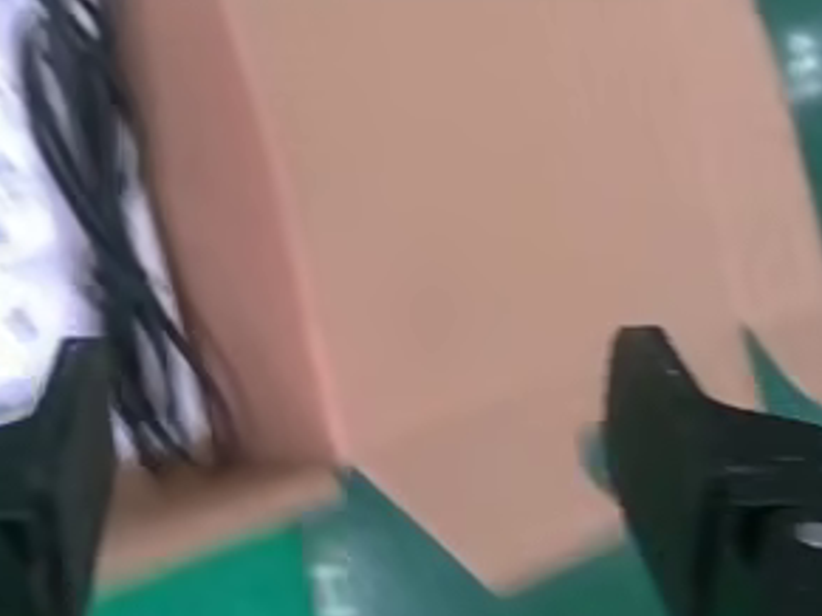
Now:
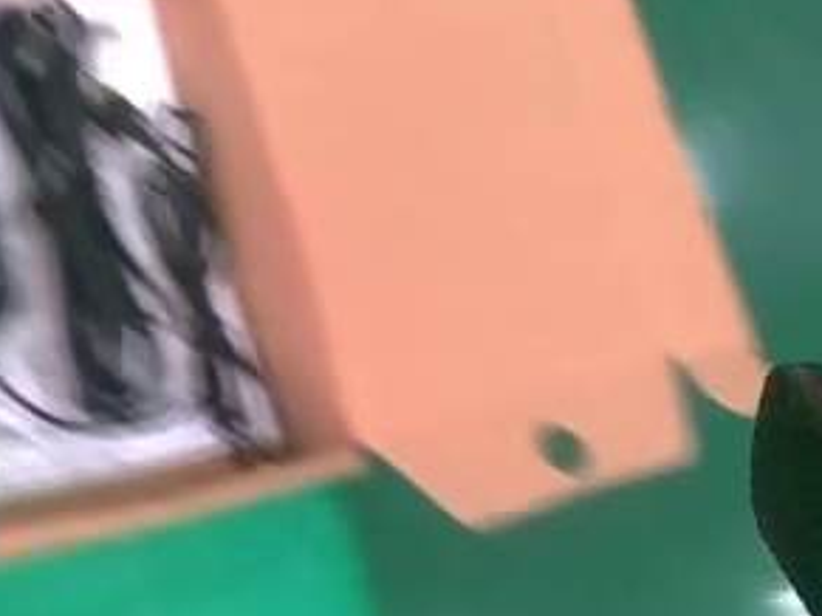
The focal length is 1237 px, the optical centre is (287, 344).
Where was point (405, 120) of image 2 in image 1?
out of view
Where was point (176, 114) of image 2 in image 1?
out of view
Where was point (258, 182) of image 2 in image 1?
[200, 54]
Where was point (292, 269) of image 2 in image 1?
[249, 193]
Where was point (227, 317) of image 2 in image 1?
[149, 262]
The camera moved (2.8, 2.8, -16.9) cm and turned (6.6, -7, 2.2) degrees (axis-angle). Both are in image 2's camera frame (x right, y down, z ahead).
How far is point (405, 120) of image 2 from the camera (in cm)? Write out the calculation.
Same point in image 1: out of view, so can't triangulate
Estimated depth ≈ 53.5 cm
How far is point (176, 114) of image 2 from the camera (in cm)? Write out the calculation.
Same point in image 1: out of view, so can't triangulate
Estimated depth ≈ 54.0 cm
